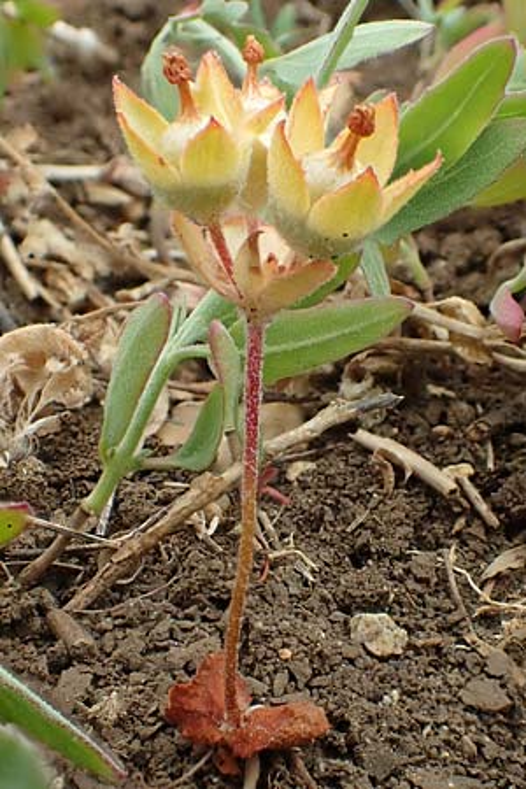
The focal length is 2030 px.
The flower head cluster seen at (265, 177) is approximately 1 inch in width.
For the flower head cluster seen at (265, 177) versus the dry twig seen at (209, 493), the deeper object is the dry twig.
